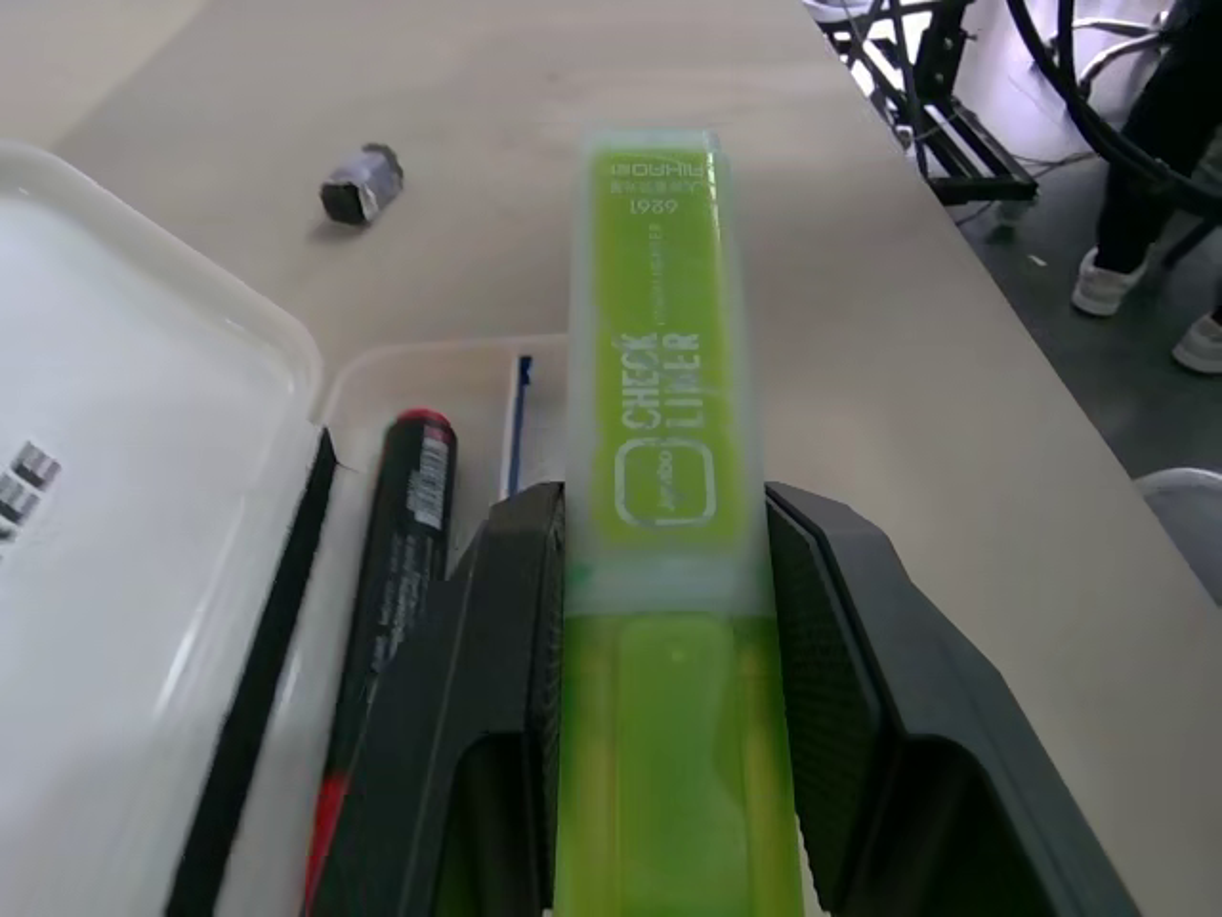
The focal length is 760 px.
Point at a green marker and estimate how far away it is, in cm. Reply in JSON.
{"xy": [676, 788], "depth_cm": 7.7}
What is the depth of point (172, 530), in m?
0.14
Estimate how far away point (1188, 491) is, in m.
0.18
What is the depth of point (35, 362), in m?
0.13
